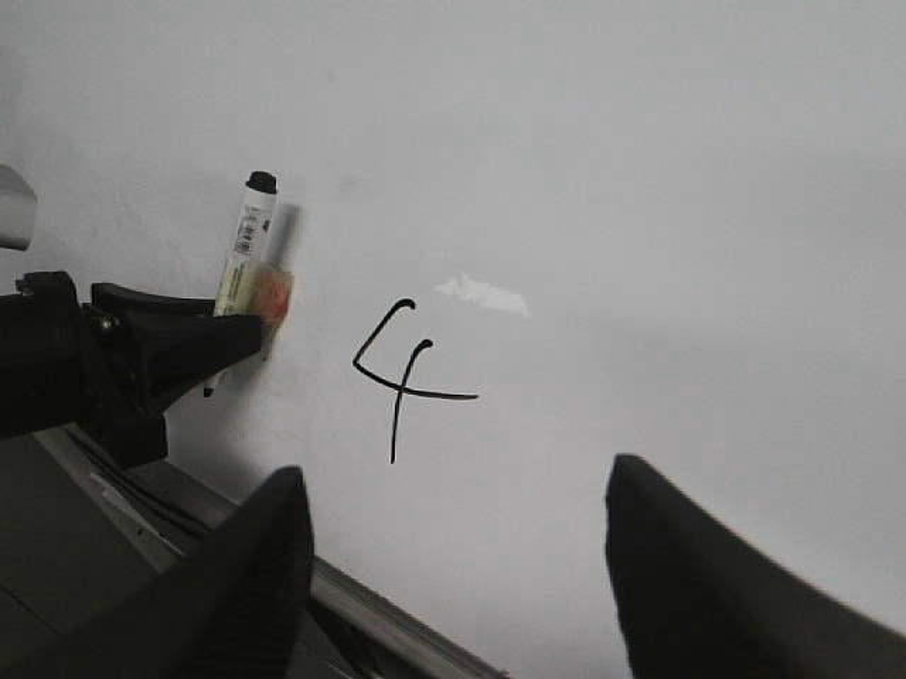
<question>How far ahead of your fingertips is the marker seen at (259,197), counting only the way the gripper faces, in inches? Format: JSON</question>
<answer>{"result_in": 9.8}</answer>
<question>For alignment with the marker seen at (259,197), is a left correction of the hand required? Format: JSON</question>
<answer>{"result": true}</answer>
